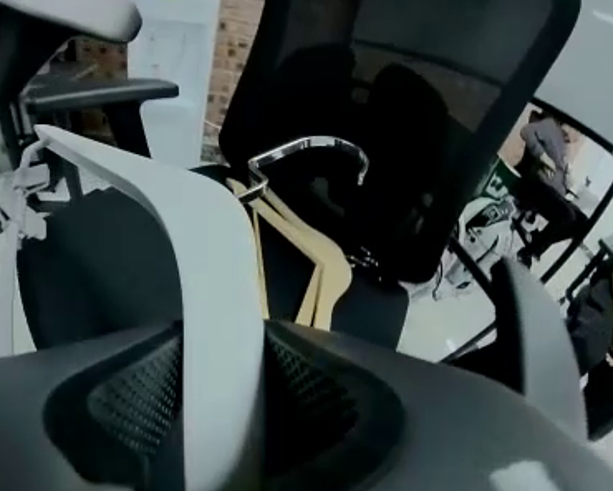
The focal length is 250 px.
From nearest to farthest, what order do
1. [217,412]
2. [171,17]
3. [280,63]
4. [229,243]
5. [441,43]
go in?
1. [217,412]
2. [229,243]
3. [441,43]
4. [280,63]
5. [171,17]

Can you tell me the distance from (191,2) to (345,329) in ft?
2.92

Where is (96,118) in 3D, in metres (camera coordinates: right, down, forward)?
(-0.993, -0.605, 0.827)

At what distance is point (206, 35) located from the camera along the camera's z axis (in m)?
0.55

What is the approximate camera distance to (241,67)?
3.107 ft

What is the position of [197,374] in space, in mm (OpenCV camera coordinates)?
(-34, 45, 77)

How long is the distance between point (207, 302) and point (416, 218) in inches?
14.16

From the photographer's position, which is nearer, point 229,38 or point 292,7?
point 292,7

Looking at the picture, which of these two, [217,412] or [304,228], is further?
[304,228]

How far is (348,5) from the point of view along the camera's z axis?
28.3 centimetres

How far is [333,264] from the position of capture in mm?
379

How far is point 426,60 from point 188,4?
2.274 feet

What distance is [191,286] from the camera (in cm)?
8.7

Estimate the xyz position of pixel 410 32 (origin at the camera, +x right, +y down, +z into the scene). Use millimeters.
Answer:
(162, -276, 274)

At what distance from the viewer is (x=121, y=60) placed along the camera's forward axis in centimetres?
70.3

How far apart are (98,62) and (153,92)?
97.3cm

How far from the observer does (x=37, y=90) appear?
0.502 ft

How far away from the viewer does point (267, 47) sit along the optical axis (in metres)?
0.35

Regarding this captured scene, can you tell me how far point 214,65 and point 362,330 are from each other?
3.871 feet

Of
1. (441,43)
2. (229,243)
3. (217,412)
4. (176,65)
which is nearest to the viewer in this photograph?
(217,412)

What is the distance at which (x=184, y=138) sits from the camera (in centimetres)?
76.6

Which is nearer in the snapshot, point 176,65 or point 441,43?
point 441,43

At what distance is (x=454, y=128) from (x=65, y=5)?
1.318 ft
